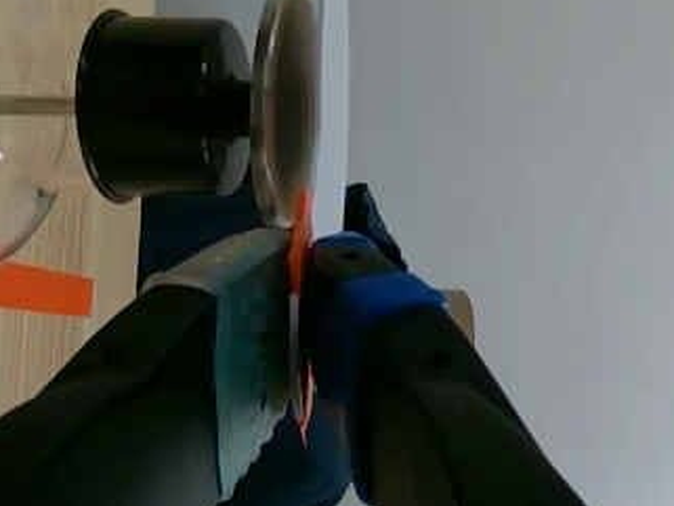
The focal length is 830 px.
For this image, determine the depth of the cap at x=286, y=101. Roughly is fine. 15 centimeters.
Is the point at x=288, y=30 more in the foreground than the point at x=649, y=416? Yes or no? Yes.
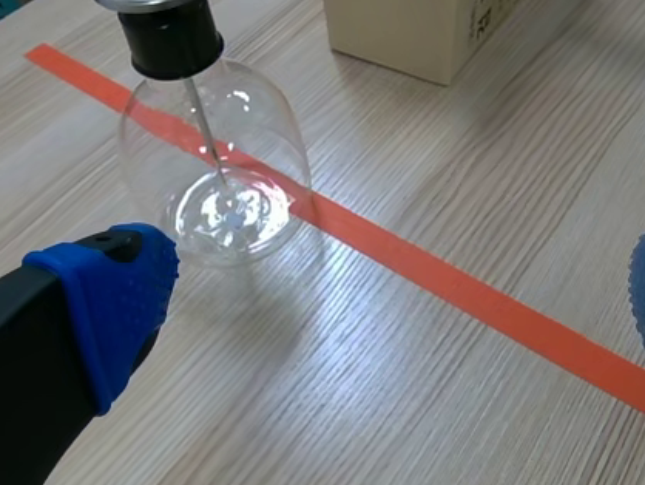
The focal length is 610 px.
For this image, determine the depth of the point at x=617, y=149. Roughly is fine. 35 centimeters.
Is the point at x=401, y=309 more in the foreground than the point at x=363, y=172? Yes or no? Yes.
